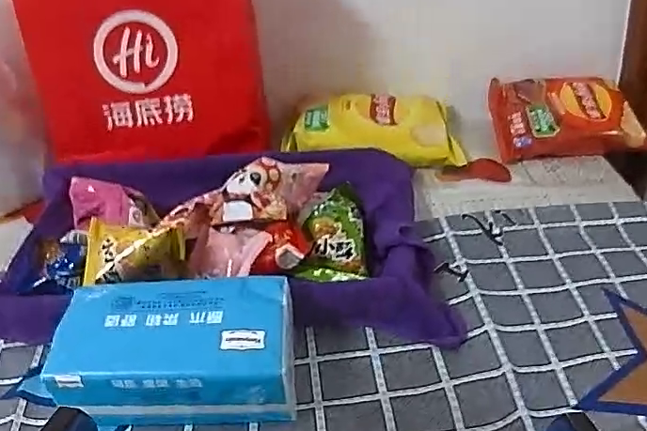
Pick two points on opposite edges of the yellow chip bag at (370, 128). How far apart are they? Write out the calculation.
Real span: about 16.8 cm
Edge pixels: (293, 125), (450, 132)
Span in pixels = sqrt((450 - 293)^2 + (132 - 125)^2) = 157 px
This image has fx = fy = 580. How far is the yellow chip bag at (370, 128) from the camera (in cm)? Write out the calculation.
Depth = focal length * real span / span in pixels = 580 * 16.8 / 157 = 62.1 cm
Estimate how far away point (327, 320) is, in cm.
41.7
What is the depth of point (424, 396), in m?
0.366
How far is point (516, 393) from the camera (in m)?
0.350
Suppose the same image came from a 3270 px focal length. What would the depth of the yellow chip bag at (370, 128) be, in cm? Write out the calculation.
Depth = focal length * real span / span in pixels = 3270 * 16.8 / 157 = 349.9 cm
